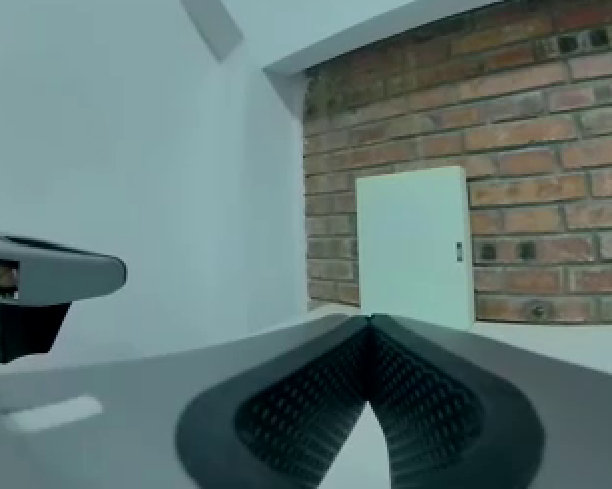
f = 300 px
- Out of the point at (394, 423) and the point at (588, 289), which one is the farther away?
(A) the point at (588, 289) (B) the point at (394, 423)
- (A)
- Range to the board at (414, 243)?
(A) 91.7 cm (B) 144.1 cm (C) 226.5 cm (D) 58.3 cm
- (D)
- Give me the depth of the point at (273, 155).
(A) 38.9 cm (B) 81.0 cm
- (B)
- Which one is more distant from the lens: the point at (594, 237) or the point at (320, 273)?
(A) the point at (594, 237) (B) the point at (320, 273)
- (B)
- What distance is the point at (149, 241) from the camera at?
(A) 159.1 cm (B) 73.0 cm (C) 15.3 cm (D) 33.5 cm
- (B)
